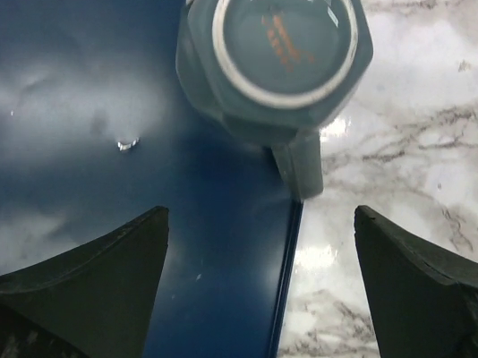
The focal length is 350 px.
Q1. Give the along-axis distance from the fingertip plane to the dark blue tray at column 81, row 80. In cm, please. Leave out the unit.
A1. 9.3

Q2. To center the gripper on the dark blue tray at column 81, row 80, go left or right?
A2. left

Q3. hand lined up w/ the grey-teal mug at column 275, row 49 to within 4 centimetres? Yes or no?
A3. no

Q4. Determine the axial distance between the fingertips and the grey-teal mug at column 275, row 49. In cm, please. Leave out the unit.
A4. 2.0

